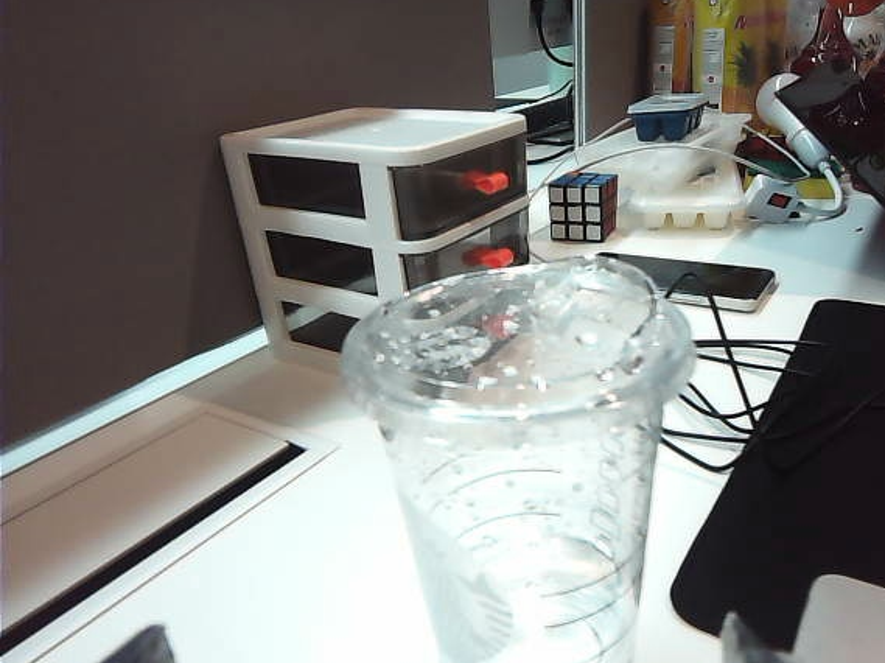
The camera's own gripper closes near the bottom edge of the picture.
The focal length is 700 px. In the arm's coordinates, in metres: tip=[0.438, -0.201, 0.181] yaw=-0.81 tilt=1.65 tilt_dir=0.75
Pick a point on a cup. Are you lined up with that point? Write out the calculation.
Cup: at (517, 386)
Going straight down, the gripper lands: below the image
Error right in the image: about 0.010 m
Error up in the image: about 0.077 m
Image right, in the arm's axes = (cos(yaw), sin(yaw)) = (cos(-0.81), sin(-0.81)) = (0.689, -0.724)
Image up, in the arm's axes = (-sin(yaw), cos(yaw)) = (0.724, 0.689)
Move = error right * image right + error up * image up = 0.010 * (0.689, -0.724) + 0.077 * (0.724, 0.689) = (0.063, 0.046) m
Goal = tip + move = (0.438, -0.201) + (0.063, 0.046) = (0.501, -0.155) m
Distance to move = sqrt(0.063^2 + 0.046^2) = 0.078 m
Lined up (within 0.02 m)? 0.078 >= 0.02, so no
